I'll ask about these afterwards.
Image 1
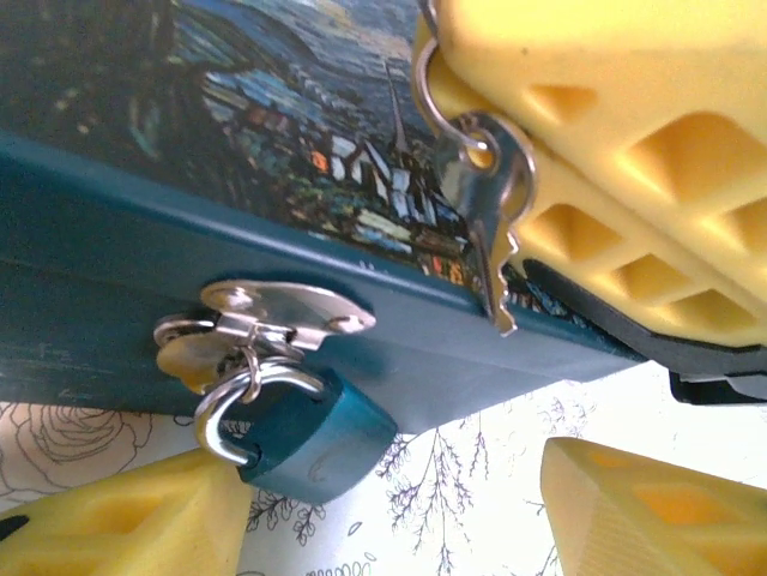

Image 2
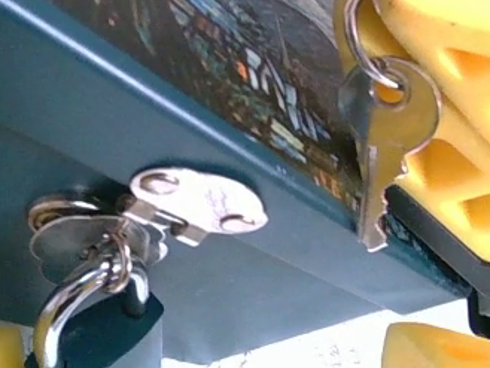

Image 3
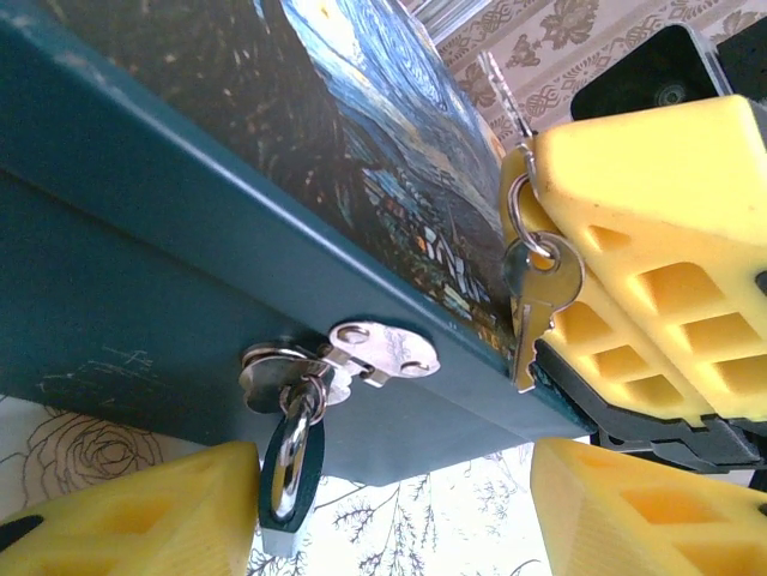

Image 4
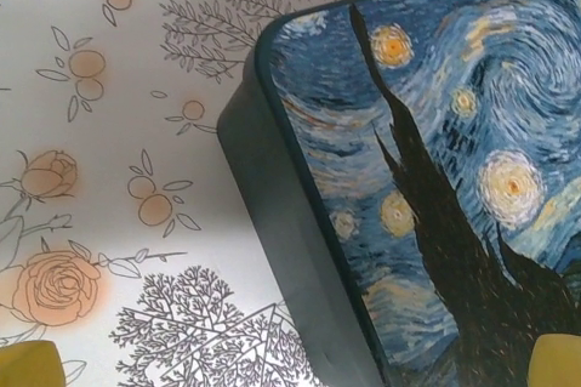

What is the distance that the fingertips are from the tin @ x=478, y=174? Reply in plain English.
Distance is 78 mm.
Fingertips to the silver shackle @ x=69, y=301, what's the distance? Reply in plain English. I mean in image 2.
Roughly 24 mm.
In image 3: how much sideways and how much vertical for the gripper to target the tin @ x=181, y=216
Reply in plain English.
It needs 26 mm to the left and 55 mm up.
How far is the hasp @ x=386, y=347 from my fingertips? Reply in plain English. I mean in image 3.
31 mm away.
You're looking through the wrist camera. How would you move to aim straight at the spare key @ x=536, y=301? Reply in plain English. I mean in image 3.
Move 25 mm to the right and 32 mm up to align with the spare key @ x=536, y=301.
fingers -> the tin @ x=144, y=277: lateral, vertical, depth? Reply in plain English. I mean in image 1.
29 mm to the left, 50 mm up and 22 mm back to get there.
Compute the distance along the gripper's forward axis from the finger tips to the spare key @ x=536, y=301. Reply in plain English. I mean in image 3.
I'd say 6 mm.
